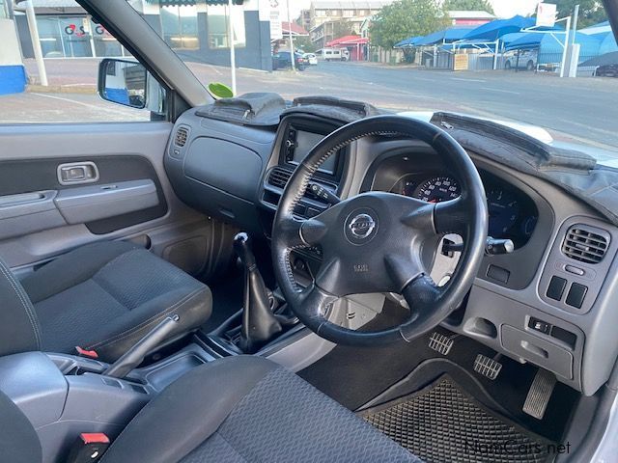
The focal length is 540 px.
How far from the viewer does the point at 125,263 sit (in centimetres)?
199

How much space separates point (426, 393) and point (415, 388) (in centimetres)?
4

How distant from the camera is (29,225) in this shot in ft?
7.14

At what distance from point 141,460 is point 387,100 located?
1.78 meters

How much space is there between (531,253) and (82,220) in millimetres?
1802

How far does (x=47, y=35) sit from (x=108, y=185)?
761mm

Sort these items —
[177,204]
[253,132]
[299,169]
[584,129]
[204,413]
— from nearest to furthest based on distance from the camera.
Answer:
[204,413], [299,169], [584,129], [253,132], [177,204]

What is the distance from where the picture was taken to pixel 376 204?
128cm

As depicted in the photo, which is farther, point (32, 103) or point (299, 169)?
point (32, 103)

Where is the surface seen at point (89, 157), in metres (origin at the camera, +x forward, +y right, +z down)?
(2.34, -0.95, -0.32)

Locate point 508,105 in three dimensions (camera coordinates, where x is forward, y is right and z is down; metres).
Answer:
(2.11, 0.77, -0.49)

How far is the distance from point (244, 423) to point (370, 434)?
286 millimetres

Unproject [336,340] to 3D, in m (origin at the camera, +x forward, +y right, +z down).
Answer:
(1.23, 0.06, 0.25)

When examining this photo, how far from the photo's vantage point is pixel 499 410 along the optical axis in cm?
189

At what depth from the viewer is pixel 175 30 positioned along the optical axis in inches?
109

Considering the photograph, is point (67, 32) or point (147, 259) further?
point (67, 32)

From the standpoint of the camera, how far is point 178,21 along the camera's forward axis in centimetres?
287

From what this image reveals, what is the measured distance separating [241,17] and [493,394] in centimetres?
243

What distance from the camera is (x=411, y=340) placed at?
3.74 ft

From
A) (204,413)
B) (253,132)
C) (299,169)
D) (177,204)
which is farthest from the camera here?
(177,204)

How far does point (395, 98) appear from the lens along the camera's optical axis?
2406 mm

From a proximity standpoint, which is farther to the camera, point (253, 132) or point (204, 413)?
point (253, 132)

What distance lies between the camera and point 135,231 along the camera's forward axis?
8.27ft
